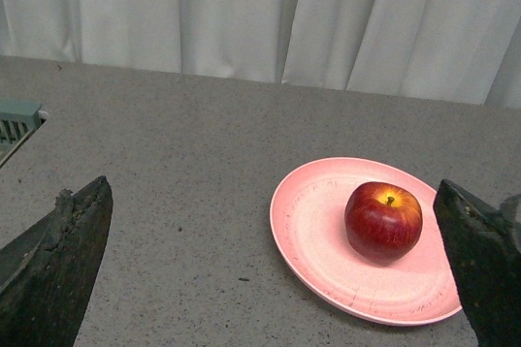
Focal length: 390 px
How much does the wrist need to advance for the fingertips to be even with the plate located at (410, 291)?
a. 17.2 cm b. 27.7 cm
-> a
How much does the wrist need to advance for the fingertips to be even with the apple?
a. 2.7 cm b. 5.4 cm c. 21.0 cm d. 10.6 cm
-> c
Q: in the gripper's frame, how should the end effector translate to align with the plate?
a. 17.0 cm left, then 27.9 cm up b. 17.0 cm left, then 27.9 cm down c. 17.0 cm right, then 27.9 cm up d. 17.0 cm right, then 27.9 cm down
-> d
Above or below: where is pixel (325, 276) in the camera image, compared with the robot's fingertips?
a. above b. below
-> b
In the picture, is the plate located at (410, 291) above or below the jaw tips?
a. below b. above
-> a
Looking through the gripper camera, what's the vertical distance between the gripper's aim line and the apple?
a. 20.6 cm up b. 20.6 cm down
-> b
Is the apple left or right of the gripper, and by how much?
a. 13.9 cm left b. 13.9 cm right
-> b
